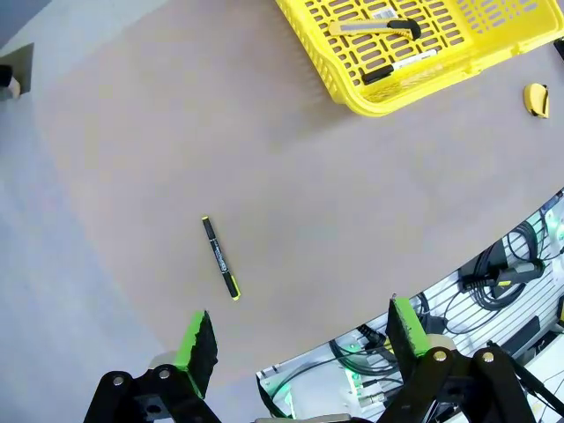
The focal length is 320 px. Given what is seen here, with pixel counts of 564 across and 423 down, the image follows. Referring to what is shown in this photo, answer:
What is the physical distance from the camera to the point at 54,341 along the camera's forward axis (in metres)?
1.00

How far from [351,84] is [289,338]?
1.312ft

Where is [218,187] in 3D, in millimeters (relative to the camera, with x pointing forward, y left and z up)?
(445, 88, 38)

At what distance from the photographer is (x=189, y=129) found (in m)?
0.43

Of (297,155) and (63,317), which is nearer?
(297,155)

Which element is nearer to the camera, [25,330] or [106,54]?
[106,54]

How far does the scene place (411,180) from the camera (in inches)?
17.80

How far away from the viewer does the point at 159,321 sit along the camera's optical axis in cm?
48.0

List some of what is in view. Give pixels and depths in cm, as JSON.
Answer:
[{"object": "marker", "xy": [411, 61], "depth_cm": 40.8}, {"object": "utility knife", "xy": [374, 29], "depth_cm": 39.4}]

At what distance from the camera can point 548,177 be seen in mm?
460

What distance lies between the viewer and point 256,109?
42.7 cm

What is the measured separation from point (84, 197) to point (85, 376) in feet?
3.51

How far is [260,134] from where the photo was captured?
0.43 metres

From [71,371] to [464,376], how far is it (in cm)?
149.2

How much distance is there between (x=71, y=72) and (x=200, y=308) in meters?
0.44

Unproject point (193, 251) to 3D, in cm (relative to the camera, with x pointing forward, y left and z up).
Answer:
(46.1, 12.9, -5.6)

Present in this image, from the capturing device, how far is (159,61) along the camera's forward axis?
0.41 metres
